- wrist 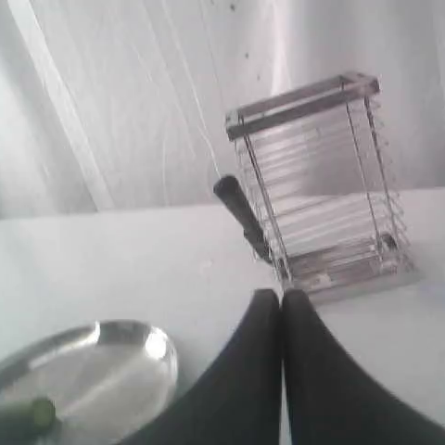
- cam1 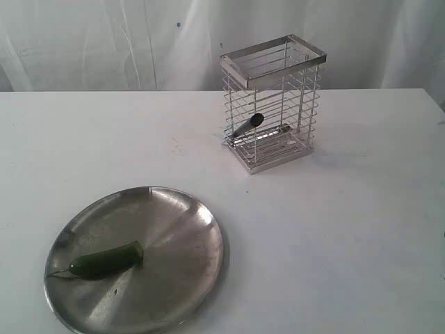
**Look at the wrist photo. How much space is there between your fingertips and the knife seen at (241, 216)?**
14 inches

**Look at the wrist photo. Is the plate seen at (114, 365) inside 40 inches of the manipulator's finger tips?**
yep

